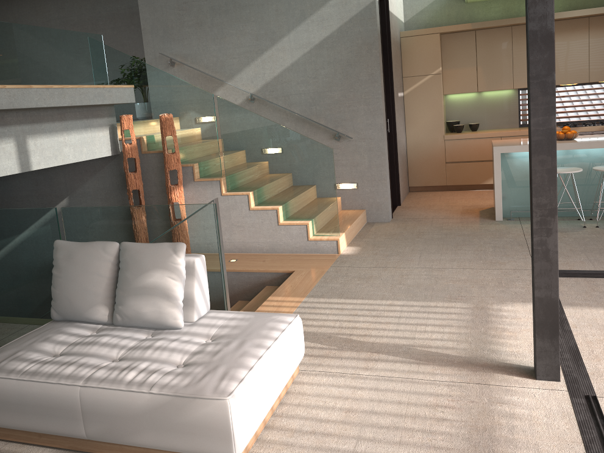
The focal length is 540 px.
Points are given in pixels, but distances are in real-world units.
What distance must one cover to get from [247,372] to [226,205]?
359cm

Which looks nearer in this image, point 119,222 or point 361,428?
point 361,428

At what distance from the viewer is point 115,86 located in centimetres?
570

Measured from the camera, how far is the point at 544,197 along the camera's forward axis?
2796 millimetres

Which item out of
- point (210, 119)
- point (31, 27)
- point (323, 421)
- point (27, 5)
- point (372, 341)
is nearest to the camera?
point (323, 421)

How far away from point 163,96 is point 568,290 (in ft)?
14.8

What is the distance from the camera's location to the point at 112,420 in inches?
102

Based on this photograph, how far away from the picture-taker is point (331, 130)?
22.6 feet

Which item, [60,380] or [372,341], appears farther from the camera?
[372,341]

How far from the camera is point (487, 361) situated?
3293 mm

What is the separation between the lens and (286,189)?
19.2 ft

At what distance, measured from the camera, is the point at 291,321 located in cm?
317

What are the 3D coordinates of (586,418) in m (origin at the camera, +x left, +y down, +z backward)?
(-1.37, 0.92, -2.68)

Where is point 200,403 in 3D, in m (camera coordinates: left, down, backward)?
(0.44, 0.77, -2.43)

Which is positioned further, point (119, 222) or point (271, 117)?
point (271, 117)

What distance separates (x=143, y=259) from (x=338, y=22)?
14.7ft

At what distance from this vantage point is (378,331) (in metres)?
3.82

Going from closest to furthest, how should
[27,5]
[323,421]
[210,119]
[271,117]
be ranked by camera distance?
[323,421] → [210,119] → [271,117] → [27,5]

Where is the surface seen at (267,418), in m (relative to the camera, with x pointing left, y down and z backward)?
(0.18, 0.98, -2.87)

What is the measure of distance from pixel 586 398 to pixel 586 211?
4.09 m

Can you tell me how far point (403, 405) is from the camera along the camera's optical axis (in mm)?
2929

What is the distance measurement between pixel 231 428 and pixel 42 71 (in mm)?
4121

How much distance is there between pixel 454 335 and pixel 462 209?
391cm
